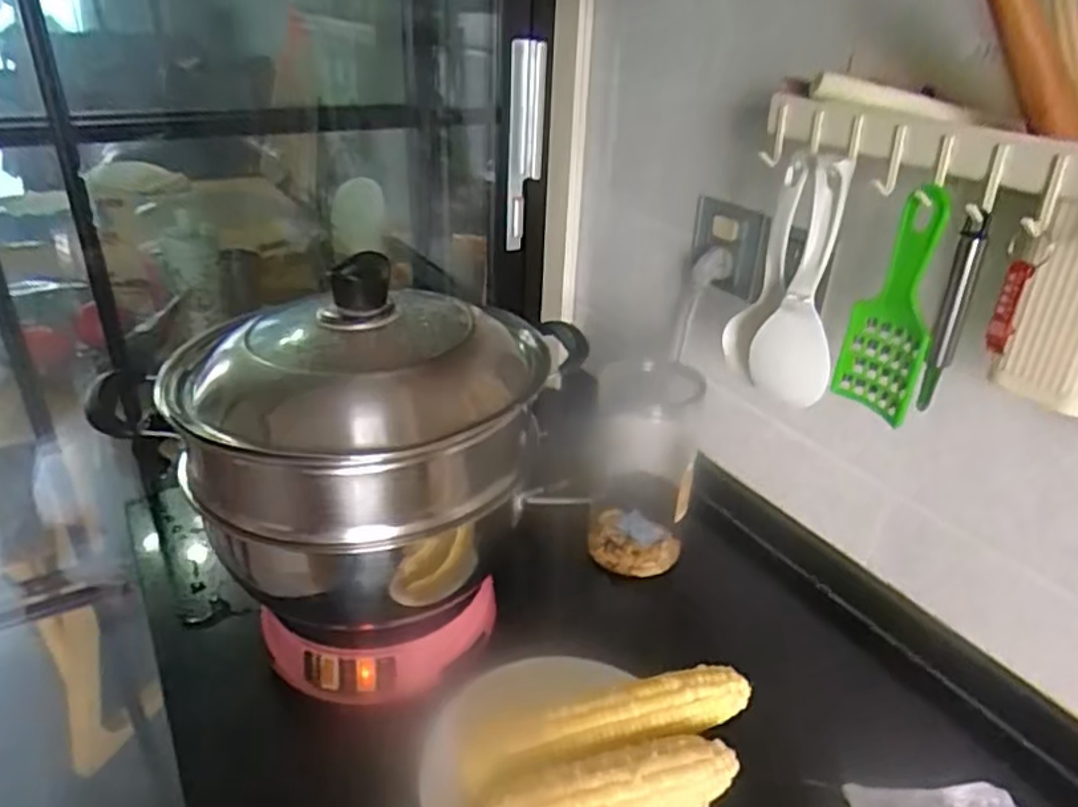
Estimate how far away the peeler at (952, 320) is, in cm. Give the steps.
Edge pixels: (982, 208), (924, 411)
Actual size ~ 14.0 cm
Size in pixels = sqrt((982 - 924)**2 + (411 - 208)**2) = 211 px
Focal length ~ 750 px
Depth = focal length * actual size / size in pixels = 750 * 14.0 / 211 = 49.8 cm
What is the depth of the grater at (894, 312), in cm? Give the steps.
Edge pixels: (932, 183), (867, 407)
Actual size ~ 16.5 cm
Size in pixels = sqrt((932 - 867)**2 + (407 - 183)**2) = 233 px
Depth = focal length * actual size / size in pixels = 750 * 16.5 / 233 = 53.1 cm
